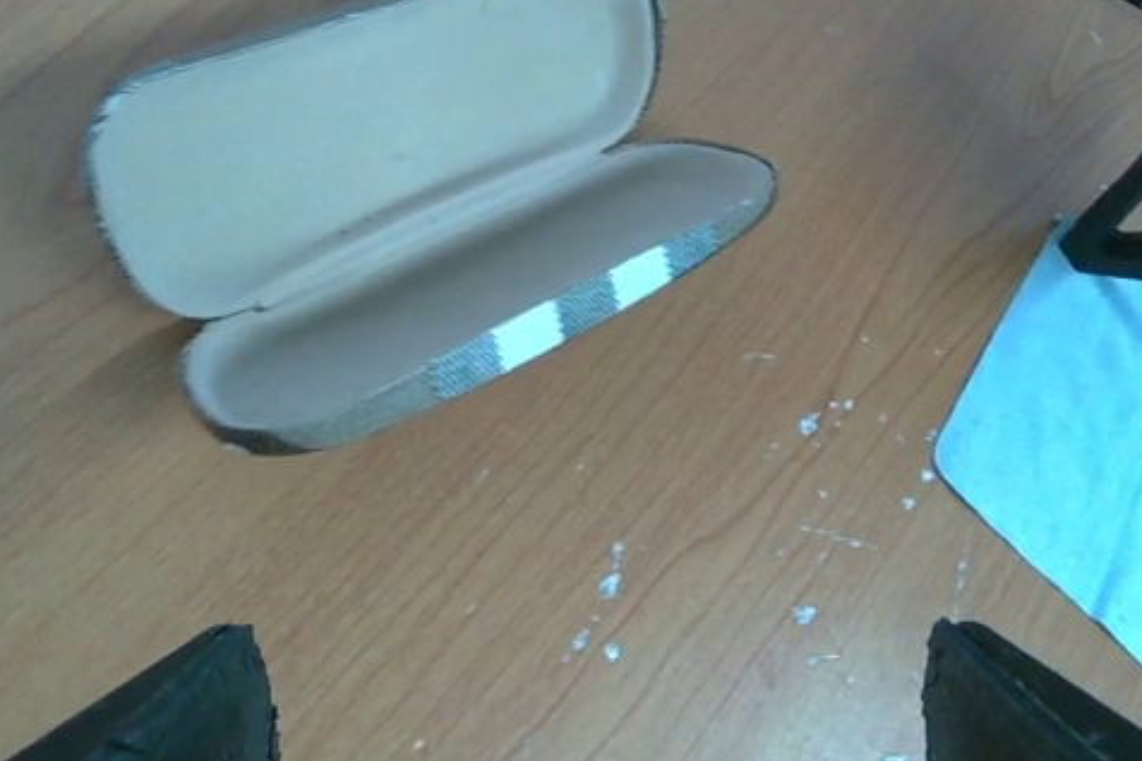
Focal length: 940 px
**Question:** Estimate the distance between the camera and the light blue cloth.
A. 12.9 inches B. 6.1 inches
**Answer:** A.

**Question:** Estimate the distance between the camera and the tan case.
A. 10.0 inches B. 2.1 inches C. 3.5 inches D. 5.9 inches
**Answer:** A.

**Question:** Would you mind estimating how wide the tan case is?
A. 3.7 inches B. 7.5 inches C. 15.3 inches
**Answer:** A.

